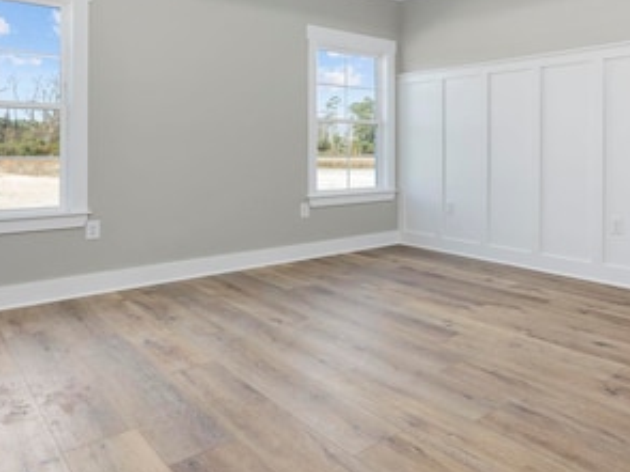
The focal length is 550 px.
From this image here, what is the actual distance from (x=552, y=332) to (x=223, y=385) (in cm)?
170

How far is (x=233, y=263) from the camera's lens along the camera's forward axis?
15.7 ft

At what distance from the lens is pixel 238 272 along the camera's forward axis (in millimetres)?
4728

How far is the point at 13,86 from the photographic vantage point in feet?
12.9

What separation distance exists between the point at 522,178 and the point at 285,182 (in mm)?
2049

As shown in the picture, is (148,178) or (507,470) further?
(148,178)

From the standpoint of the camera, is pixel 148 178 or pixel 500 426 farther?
pixel 148 178

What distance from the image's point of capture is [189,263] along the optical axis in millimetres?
4587

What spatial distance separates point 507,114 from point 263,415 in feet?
10.7

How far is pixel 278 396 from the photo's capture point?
8.07 feet

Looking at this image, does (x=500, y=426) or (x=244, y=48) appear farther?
(x=244, y=48)

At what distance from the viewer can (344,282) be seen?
4252 millimetres

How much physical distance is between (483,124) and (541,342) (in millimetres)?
2437

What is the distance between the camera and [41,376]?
9.34ft

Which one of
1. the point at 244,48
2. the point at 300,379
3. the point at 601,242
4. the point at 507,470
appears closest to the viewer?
the point at 507,470

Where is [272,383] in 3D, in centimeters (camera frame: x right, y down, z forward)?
(-15, 61, 259)

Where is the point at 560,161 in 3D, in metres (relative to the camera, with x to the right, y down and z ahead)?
(1.94, -0.58, 4.05)

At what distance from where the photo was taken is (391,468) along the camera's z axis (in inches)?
73.4

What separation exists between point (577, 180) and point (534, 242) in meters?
0.65

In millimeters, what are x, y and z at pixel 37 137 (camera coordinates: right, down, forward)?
(-1763, -690, 4045)

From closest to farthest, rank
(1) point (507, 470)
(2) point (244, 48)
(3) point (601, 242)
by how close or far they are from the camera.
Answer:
(1) point (507, 470) < (3) point (601, 242) < (2) point (244, 48)

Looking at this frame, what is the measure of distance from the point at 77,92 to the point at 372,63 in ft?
8.93

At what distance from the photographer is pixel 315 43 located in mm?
4924
